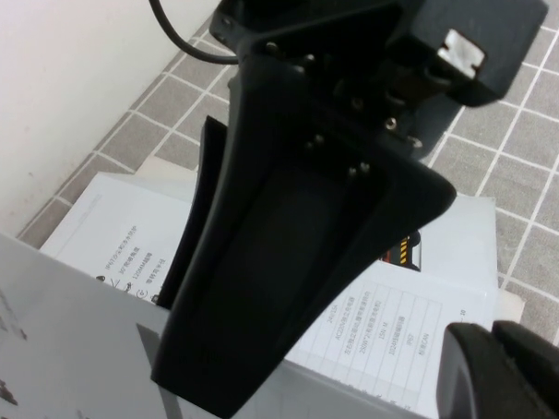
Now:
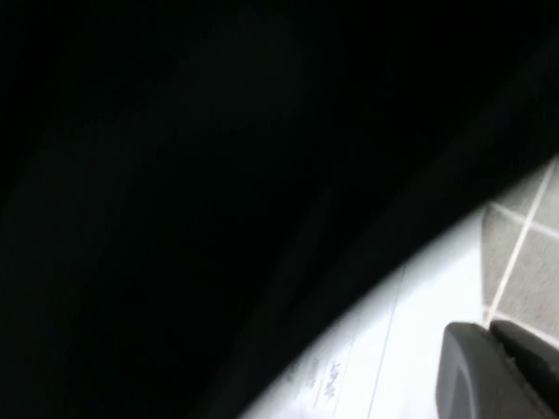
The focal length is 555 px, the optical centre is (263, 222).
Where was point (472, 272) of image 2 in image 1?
hidden
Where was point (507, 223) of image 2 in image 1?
hidden
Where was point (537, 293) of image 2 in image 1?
out of view
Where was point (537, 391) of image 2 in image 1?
on the gripper
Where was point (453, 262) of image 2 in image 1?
hidden
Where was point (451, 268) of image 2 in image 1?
hidden
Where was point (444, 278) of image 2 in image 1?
hidden
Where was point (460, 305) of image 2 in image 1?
out of view
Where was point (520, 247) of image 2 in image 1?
hidden
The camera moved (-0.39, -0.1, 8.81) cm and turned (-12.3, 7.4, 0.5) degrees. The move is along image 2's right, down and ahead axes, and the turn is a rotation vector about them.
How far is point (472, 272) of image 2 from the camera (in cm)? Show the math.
Match in image 1: hidden, so can't triangulate
Depth by eye: about 30.5 cm
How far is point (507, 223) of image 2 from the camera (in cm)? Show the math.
Match in image 1: hidden, so can't triangulate
Depth by eye: about 32.0 cm
